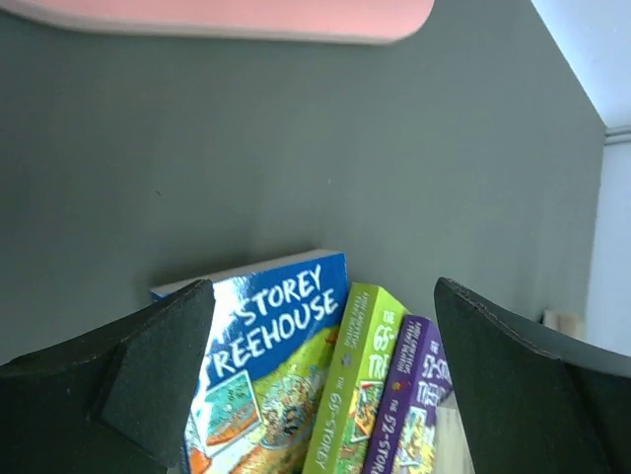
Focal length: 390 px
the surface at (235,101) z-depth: 25.5 centimeters
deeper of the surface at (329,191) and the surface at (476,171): the surface at (476,171)
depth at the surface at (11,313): 18.3 centimeters
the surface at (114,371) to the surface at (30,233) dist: 14.9 centimeters
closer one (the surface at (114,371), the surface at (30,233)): the surface at (114,371)
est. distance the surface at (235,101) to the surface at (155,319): 19.1 centimeters
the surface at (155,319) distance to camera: 10.1 centimeters
